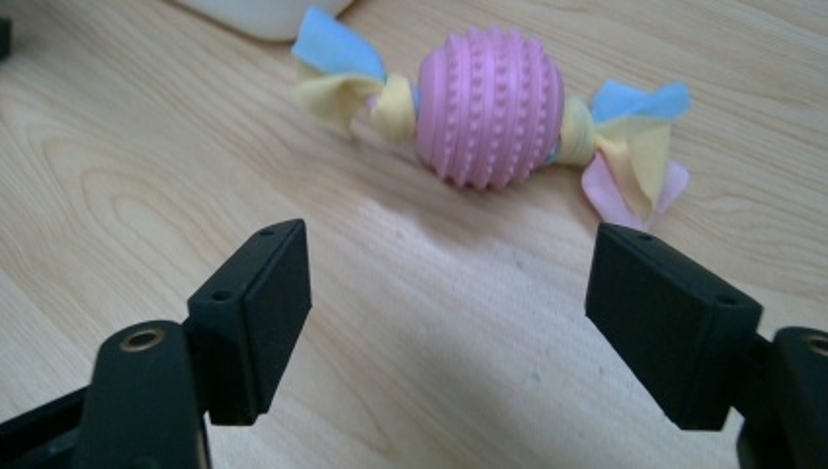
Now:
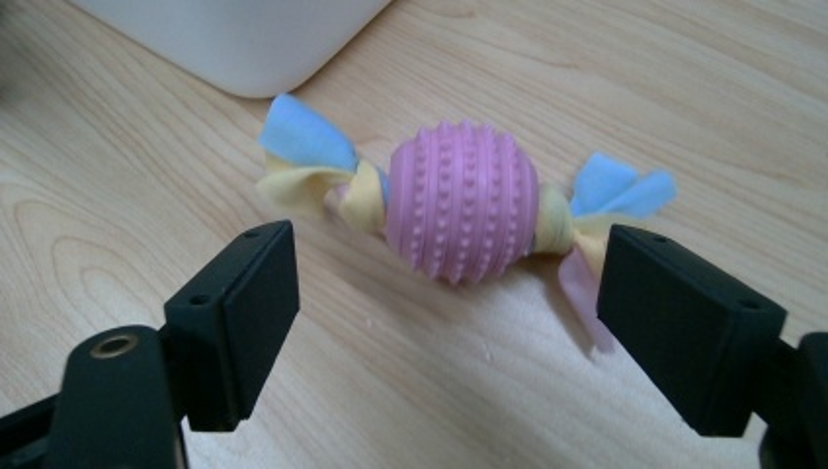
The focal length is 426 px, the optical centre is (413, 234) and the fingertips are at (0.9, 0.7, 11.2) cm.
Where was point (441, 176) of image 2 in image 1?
[473, 81]
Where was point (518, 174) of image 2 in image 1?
[546, 80]
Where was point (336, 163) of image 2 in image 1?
[368, 71]
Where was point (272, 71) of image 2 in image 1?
[295, 7]
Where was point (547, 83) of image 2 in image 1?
[558, 27]
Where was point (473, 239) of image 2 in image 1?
[502, 143]
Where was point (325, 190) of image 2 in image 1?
[353, 109]
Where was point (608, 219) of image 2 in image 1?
[629, 123]
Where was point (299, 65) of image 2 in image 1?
[321, 5]
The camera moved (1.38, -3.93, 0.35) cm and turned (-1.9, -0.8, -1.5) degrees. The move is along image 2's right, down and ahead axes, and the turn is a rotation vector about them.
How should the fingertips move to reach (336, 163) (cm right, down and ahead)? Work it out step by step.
In image 1: (368, 71)
Lens distortion: small
Without the rotation = (368, 71) rotated by (1.9, 0.8, 1.5) degrees = (378, 54)
Disparity in y = 54 - 163 = -109 px
Pixels from centre = 54 - 234 = -180 px
Depth = (focal length · move down - pixels from centre · move ahead) / disparity = (426 · (-3.93) - (-180) · 0.35) / (-109) = (-1674.18 - (-63)) / (-109) = -1611.18 / (-109) = 14.8 cm
Right of the camera = (x - centre x) · depth / focal length = (336 - 413) · 14.8 / 426 = -2.7 cm
Down from the camera = (y - centre y) · depth / focal length = (163 - 234) · 14.8 / 426 = -2.5 cm
From the fingertips = (right, down, depth) - fingertips = (-2.7, -2.5, 14.8) - (0.9, 0.7, 11.2) = (-3.6, -3.2, 3.6) cm
Between the fingers? no
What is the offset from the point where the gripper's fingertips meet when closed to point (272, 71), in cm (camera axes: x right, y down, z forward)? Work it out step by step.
In image 1: (295, 7)
Lens distortion: small
Without the rotation = (295, 7) rotated by (1.9, 0.8, 1.5) degrees = (305, -14)
Disparity in y = -14 - 71 = -85 px
Pixels from centre = -14 - 234 = -248 px
Depth = (focal length · move down - pixels from centre · move ahead) / disparity = (426 · (-3.93) - (-248) · 0.35) / (-85) = (-1674.18 - (-86.8)) / (-85) = -1587.38 / (-85) = 18.7 cm
Right of the camera = (x - centre x) · depth / focal length = (272 - 413) · 18.7 / 426 = -6.2 cm
Down from the camera = (y - centre y) · depth / focal length = (71 - 234) · 18.7 / 426 = -7.2 cm
From the fingertips = (right, down, depth) - fingertips = (-6.2, -7.2, 18.7) - (0.9, 0.7, 11.2) = (-7.1, -7.9, 7.5) cm
Between the fingers? no
